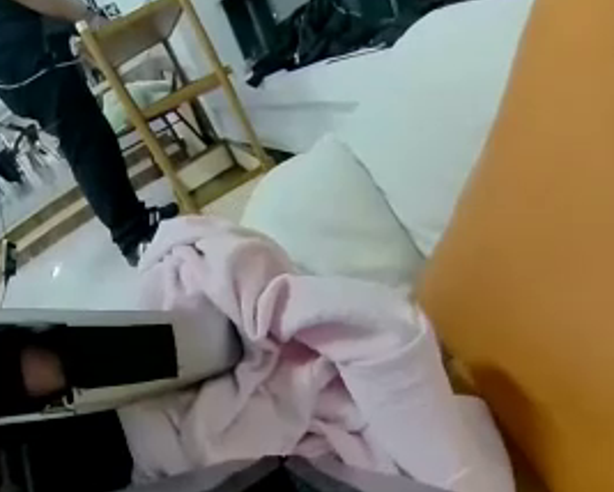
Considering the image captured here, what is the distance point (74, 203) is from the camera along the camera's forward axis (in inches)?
85.24

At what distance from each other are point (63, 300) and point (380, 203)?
4.944ft

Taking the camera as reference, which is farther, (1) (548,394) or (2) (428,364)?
(1) (548,394)

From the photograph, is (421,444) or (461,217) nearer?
(421,444)

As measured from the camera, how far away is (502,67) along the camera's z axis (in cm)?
27.3

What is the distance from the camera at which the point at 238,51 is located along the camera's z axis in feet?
5.442

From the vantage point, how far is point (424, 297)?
297mm

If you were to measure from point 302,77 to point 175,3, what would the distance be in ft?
1.258

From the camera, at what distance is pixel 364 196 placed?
1.189 ft

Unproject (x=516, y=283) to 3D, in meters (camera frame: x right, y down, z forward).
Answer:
(0.134, 0.022, 0.203)

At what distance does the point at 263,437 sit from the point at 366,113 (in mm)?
339

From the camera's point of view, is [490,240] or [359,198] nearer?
[490,240]

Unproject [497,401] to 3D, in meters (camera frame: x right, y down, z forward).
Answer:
(0.130, 0.102, 0.204)

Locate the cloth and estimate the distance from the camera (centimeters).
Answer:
[318, 348], 12.9 centimeters

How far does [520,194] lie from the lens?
8.01 inches

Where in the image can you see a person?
[33,40]

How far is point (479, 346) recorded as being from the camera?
226 mm

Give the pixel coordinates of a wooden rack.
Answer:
(171, 74)

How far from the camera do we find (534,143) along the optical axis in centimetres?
19.3

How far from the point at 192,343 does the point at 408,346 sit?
83mm
